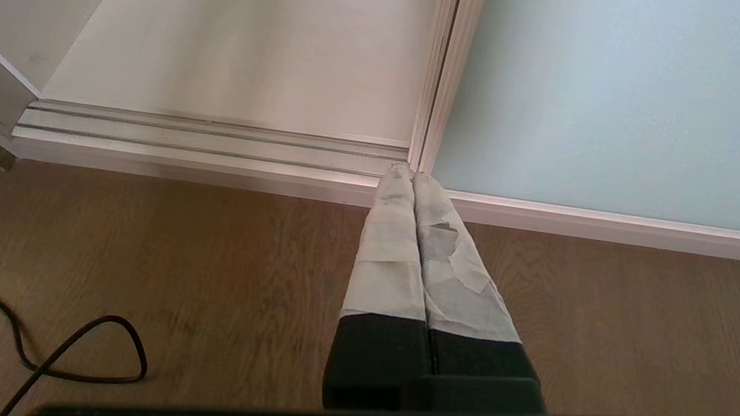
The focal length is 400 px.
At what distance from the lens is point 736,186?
0.569m

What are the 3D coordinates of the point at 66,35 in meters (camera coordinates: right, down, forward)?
(-0.575, -0.328, 0.753)

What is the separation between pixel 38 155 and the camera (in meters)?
0.731

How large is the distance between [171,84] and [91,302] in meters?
0.403

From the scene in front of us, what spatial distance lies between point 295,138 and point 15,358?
541 millimetres

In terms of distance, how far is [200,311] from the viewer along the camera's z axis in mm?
642

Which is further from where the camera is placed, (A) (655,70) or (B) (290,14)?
(B) (290,14)

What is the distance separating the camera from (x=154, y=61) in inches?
30.07

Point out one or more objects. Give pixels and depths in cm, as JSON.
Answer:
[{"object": "wooden floor", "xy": [222, 278], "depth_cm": 66.6}]

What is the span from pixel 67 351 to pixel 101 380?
0.075 meters

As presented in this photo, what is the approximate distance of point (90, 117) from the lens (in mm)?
711

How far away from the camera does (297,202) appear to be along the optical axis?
2.397ft

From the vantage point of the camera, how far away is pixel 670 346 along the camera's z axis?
0.664 meters

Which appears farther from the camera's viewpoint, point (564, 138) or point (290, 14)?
point (290, 14)

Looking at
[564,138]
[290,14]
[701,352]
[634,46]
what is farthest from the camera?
[290,14]

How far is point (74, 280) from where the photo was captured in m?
0.655

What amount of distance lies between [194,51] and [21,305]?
52.6 centimetres

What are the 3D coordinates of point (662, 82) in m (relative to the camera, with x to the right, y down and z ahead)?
(0.311, -0.133, 0.418)
